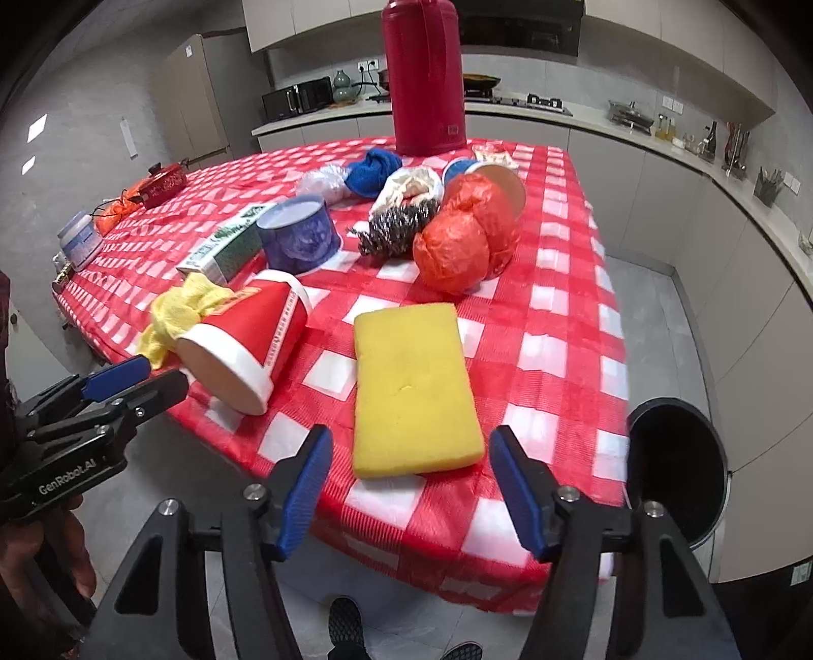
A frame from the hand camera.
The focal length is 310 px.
Based on the image, is the yellow sponge less than 30 millimeters across?

no

Give the horizontal direction the red paper cup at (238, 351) has to move in to be centred in the image.

right

relative to the red paper cup, is the yellow sponge left or right in the picture?

right

